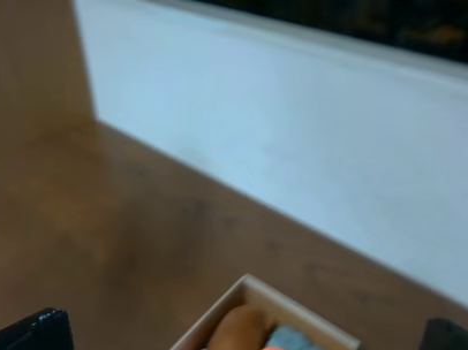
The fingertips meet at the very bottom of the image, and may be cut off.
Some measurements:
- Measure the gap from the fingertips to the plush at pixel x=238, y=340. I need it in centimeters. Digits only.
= 43.4
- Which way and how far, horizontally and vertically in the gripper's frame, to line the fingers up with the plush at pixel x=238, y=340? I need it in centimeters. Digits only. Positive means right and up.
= -0.9, -30.3
